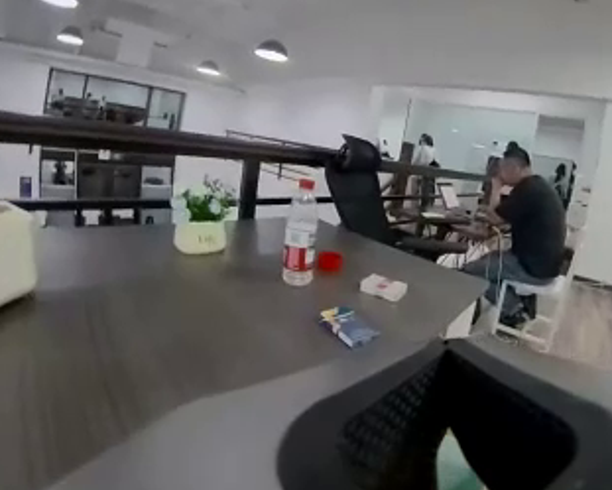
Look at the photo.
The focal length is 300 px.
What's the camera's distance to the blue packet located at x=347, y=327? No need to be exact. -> approximately 50 cm
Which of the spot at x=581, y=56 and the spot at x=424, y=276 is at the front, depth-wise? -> the spot at x=424, y=276
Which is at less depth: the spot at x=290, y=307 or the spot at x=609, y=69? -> the spot at x=290, y=307
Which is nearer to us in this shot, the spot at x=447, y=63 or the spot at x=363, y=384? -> the spot at x=363, y=384
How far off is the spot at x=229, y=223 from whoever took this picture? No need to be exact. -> approximately 102 cm
